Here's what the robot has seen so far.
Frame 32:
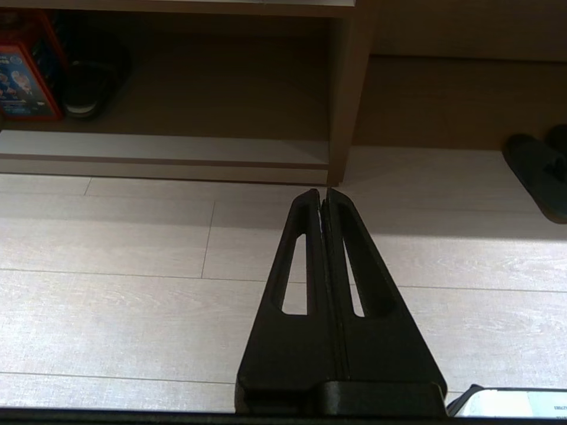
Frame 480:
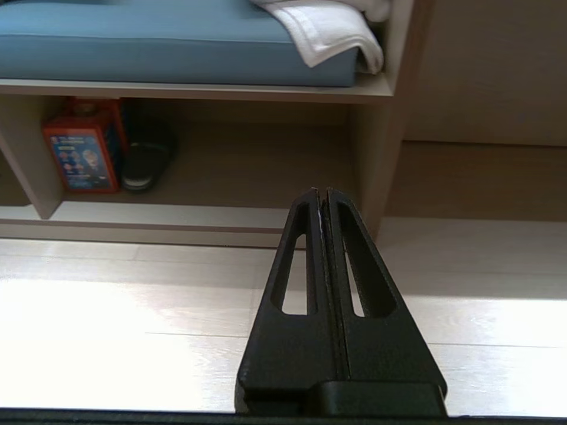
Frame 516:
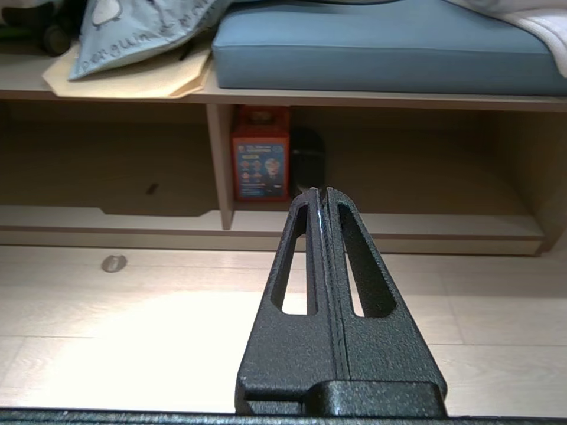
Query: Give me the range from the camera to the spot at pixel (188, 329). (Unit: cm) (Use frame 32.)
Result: Estimated at 72.9 cm.
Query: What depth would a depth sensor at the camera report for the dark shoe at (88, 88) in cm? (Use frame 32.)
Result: Looks like 90.4 cm.
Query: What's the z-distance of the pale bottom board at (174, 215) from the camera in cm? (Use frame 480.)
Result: That's 97.6 cm.
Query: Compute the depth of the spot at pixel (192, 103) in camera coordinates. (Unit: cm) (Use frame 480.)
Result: About 127.2 cm.
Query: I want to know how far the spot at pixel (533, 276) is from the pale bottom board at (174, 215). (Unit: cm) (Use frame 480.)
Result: Roughly 91.1 cm.
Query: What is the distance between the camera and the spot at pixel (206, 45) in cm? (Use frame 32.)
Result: Estimated at 112.1 cm.
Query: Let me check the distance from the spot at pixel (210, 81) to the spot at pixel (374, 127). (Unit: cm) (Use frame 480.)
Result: They're about 36.8 cm apart.
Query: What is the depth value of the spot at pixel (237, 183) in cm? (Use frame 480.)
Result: Approximately 107.4 cm.
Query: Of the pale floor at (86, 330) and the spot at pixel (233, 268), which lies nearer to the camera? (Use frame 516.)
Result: Pretty sure it's the pale floor at (86, 330).
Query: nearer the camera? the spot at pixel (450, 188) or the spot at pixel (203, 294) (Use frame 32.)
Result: The spot at pixel (203, 294) is closer to the camera.
